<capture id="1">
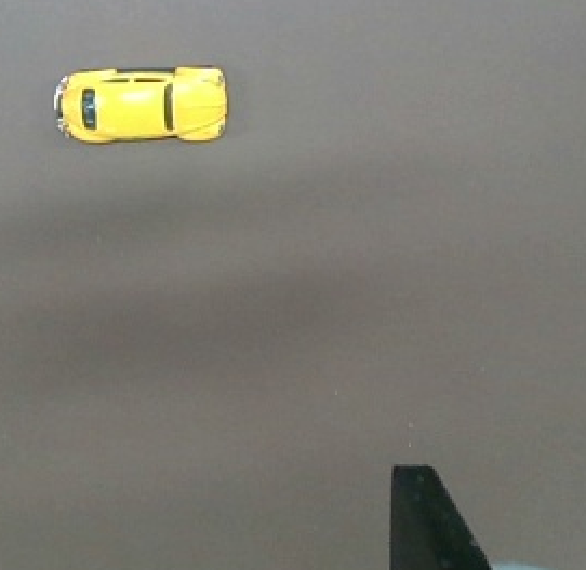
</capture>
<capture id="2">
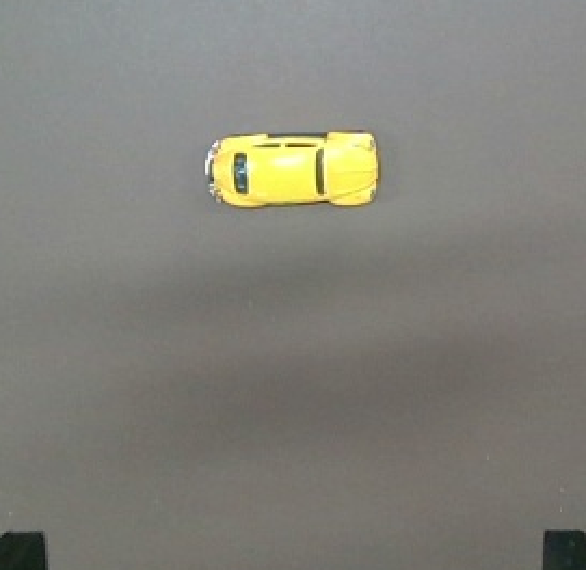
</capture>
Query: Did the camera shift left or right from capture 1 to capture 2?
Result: left
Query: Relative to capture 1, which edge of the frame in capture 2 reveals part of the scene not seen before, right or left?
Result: left
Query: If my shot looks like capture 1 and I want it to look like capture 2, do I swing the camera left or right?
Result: left
